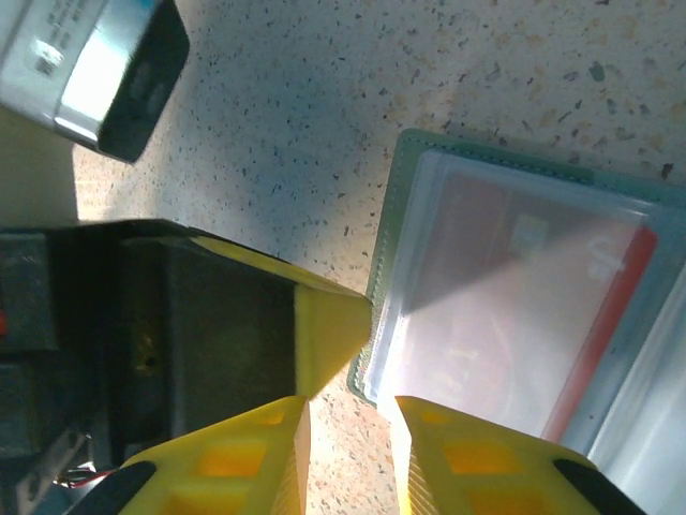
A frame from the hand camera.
I'm trying to figure out if the spot at pixel (594, 298) or the spot at pixel (423, 145) is closer to the camera. Which?

The spot at pixel (594, 298)

I'm trying to figure out if the spot at pixel (460, 20) or the red credit card seen at (613, 311) is closer to the camera. Which?

The red credit card seen at (613, 311)

I'm trying to figure out if the spot at pixel (271, 432) or the spot at pixel (181, 30) is closer to the camera. Which?

The spot at pixel (271, 432)

What's the distance to the card holder seen at (504, 321) from the camera position in centimeters? Round it.

12 cm

From where this photo was taken, how far away is the spot at pixel (455, 175) in centimeters? Round it.

12 cm

